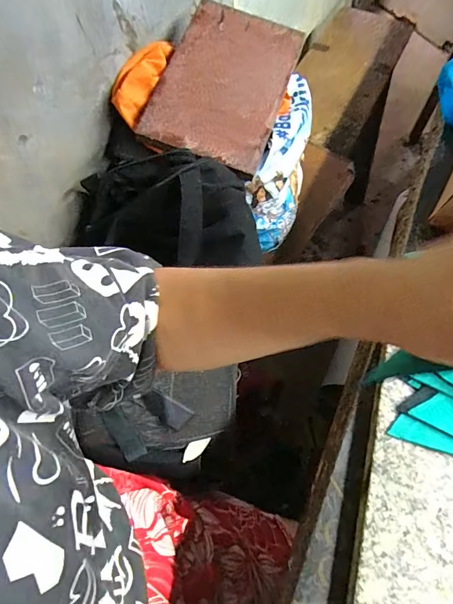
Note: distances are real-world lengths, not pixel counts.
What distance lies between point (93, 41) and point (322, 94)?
759 millimetres

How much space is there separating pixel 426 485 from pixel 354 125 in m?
0.87

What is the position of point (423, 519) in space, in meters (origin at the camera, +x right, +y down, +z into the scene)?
(0.147, 0.162, 0.291)

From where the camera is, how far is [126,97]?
56.5cm

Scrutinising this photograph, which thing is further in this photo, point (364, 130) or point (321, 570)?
point (364, 130)

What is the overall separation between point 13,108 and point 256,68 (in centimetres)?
34.1

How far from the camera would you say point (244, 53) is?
585 mm

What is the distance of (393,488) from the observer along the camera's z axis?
301mm

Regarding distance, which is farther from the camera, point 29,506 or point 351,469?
point 351,469

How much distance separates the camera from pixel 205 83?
562 mm

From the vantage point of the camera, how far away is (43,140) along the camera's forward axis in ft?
1.72

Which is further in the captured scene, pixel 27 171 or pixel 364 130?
pixel 364 130

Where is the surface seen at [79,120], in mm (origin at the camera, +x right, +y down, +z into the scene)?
(-211, -263, 562)

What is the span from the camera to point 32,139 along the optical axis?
0.51m

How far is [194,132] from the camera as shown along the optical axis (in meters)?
0.55

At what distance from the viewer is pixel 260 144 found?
0.55 m

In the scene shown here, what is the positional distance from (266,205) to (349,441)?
15.55 inches

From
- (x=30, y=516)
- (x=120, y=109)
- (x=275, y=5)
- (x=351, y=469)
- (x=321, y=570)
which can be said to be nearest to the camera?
(x=30, y=516)

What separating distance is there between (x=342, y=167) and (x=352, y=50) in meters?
0.56

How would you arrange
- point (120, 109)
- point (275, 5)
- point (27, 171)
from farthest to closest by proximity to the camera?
point (275, 5), point (120, 109), point (27, 171)

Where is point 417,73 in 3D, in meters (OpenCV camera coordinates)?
(0.744, -0.893, 1.480)

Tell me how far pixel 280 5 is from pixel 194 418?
0.95 meters

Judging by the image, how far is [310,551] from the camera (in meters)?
0.30
